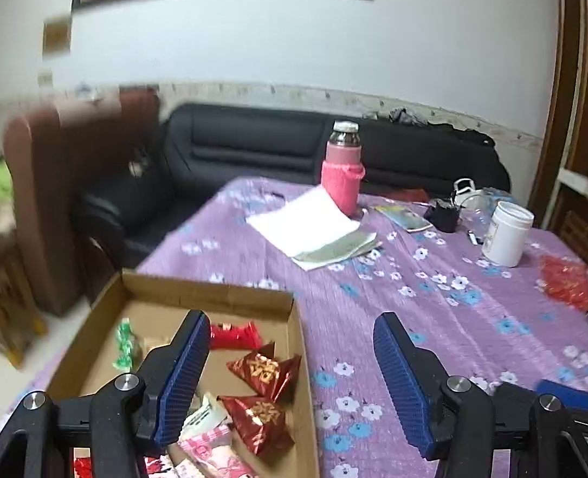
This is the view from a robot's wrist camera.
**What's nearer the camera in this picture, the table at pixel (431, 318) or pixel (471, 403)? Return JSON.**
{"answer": "pixel (471, 403)"}

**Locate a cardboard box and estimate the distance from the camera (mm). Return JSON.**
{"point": [303, 372], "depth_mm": 275}

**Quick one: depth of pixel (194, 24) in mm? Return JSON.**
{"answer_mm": 1551}

